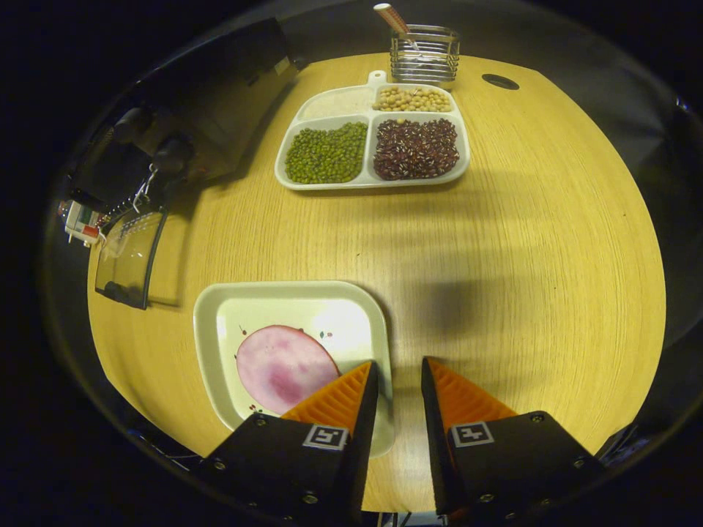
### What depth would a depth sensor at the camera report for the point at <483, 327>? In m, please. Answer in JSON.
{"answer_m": 0.128}

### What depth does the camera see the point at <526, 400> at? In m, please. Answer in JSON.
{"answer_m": 0.106}

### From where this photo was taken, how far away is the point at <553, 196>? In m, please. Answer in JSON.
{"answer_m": 0.132}

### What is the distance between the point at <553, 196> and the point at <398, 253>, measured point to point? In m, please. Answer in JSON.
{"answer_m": 0.146}

